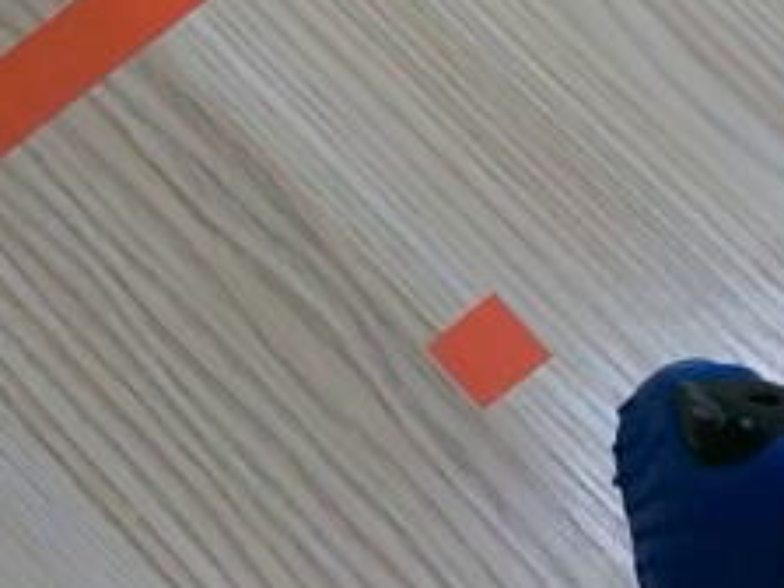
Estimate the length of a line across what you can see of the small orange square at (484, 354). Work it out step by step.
True span: about 2.1 cm
Edge pixels: (453, 381), (523, 322)
Span in pixels = sqrt((523 - 453)^2 + (381 - 322)^2) = 92 px
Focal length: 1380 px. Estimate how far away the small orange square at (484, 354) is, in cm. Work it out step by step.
Depth = focal length * true span / span in pixels = 1380 * 2.1 / 92 = 31.5 cm
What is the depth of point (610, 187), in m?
0.316
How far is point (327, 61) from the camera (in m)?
0.322
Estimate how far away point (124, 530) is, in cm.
29.2
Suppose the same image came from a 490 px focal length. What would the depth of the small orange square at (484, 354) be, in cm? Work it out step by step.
Depth = focal length * true span / span in pixels = 490 * 2.1 / 92 = 11.2 cm
